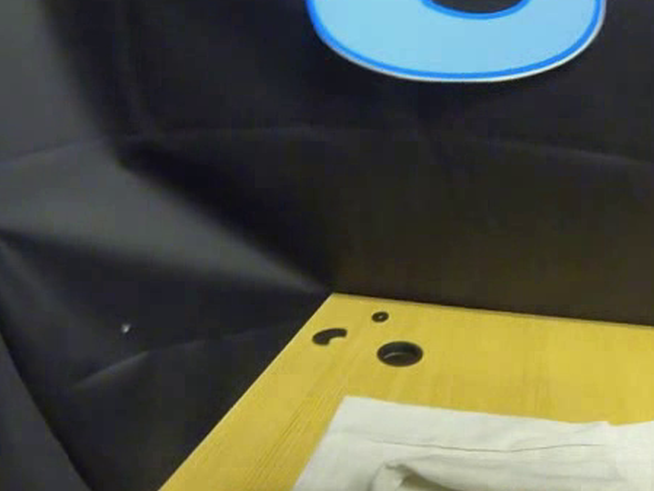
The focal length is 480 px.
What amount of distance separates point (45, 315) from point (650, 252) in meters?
0.799

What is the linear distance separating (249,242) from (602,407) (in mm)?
516

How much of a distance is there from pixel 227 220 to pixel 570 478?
21.57 inches

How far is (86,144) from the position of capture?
1.909 feet

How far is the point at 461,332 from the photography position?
0.573 m

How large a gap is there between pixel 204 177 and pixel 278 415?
14.29 inches

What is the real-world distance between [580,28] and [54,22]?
0.656 metres

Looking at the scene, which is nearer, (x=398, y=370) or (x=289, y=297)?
(x=398, y=370)

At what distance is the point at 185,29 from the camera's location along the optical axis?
0.486m

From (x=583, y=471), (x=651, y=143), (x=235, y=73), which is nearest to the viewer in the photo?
(x=583, y=471)

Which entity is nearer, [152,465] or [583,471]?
[583,471]

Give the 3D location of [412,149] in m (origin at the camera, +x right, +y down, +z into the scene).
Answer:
(0.092, -0.121, 0.494)

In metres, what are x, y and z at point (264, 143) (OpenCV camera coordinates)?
(-0.077, -0.141, 0.550)

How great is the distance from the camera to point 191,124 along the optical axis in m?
0.562

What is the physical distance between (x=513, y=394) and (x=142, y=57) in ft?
2.077

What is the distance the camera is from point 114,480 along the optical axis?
1.974 ft

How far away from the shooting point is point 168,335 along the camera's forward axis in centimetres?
66.5

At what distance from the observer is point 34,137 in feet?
1.795

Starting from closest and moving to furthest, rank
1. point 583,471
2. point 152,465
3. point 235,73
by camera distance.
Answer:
point 583,471 < point 235,73 < point 152,465

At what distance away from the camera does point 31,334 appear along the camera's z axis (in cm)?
56.9

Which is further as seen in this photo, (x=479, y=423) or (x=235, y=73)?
(x=235, y=73)

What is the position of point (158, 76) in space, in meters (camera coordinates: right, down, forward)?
(-0.216, -0.249, 0.534)

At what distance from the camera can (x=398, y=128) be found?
48.3cm
